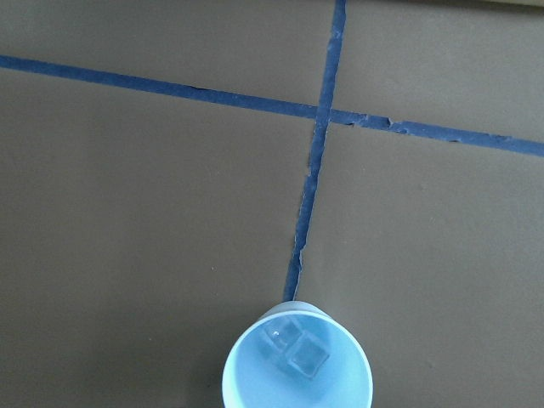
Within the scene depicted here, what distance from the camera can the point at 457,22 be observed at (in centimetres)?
29.0

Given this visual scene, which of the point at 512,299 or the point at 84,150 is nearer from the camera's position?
the point at 512,299

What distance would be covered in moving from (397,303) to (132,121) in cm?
23.8

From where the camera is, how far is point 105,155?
0.976 ft

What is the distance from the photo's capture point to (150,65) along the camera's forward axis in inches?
11.78

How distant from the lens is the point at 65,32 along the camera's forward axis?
30.4cm

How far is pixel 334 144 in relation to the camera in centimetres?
29.0

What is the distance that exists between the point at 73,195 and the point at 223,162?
117mm

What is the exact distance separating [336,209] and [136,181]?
0.150 meters

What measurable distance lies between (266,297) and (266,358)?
0.136ft

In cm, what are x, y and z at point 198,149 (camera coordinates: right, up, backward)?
(-5.6, 4.0, -29.4)

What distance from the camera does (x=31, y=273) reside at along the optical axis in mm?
296

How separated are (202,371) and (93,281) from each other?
105mm

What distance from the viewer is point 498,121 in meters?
0.285

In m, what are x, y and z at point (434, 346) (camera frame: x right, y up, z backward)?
(0.115, -0.102, -0.279)

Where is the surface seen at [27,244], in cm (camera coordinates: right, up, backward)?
(-18.6, -3.2, -29.7)

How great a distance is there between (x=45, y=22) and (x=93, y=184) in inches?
5.31

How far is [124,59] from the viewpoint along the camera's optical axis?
0.301m

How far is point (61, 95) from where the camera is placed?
302mm
